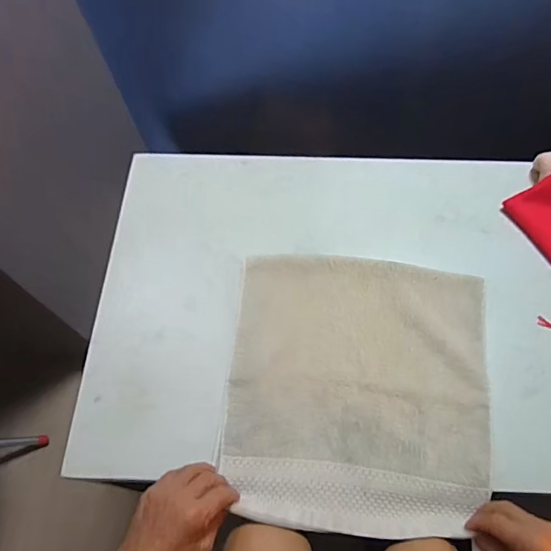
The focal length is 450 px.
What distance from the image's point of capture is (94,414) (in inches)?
22.67

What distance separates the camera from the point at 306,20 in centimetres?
102.0

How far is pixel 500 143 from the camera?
37.41 inches

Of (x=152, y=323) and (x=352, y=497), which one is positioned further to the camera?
(x=152, y=323)

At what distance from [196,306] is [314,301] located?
0.547ft

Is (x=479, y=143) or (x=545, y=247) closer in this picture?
(x=545, y=247)

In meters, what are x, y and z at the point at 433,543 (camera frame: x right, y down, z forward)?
(0.175, 0.298, 0.437)

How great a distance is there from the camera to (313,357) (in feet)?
1.908

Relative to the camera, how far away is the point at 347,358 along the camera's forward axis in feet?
1.894

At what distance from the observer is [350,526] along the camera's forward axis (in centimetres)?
46.2

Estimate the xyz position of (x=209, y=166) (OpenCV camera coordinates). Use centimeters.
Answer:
(-9.0, -14.7, 73.3)

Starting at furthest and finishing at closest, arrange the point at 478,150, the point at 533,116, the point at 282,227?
the point at 478,150
the point at 533,116
the point at 282,227

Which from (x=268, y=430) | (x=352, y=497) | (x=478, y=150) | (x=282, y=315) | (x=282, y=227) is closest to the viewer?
(x=352, y=497)

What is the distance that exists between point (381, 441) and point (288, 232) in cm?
33.3

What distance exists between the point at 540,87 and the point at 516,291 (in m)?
0.473

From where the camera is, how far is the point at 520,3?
86.3 cm

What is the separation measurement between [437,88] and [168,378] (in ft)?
2.632

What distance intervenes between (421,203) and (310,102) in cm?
48.7

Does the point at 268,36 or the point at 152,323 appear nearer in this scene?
the point at 152,323

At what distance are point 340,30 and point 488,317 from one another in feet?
2.229

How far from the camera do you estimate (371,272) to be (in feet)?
2.087

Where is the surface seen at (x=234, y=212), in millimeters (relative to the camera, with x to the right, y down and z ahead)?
(-54, -81, 713)

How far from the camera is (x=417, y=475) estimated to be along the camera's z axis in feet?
1.597
